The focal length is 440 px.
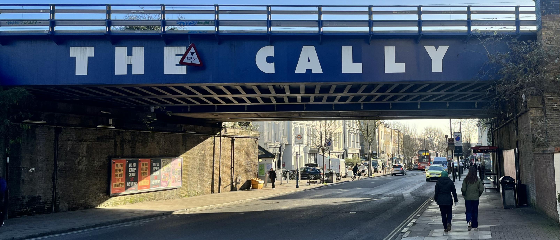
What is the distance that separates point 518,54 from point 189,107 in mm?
13521

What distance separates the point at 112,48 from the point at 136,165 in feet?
27.7

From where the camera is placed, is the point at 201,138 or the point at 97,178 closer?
the point at 97,178

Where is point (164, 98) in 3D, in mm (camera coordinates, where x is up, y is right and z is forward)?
(870, -4580, 17359)

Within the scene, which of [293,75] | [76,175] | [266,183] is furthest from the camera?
[266,183]

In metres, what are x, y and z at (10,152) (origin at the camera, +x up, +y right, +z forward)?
(-1.09, -9.22, 14.95)

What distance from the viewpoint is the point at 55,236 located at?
1216 centimetres

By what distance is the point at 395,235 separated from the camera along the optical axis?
11.7 m

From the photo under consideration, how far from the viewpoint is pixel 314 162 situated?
200ft

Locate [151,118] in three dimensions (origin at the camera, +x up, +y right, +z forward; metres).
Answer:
(0.09, -5.85, 19.98)

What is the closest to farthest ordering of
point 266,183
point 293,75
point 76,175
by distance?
point 293,75
point 76,175
point 266,183

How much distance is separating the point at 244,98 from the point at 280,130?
111ft

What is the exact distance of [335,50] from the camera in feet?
46.6

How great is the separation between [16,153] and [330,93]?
1134 cm

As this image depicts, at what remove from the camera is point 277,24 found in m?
14.0

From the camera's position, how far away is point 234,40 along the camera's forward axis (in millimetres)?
14148

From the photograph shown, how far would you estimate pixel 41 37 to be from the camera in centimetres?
1387

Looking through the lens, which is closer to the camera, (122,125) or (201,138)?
(122,125)

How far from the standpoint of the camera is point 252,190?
29.9m

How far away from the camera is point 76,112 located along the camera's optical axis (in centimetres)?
1734

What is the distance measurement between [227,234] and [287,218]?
13.6ft

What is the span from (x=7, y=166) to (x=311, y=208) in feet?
37.7

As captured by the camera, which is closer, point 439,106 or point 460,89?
point 460,89
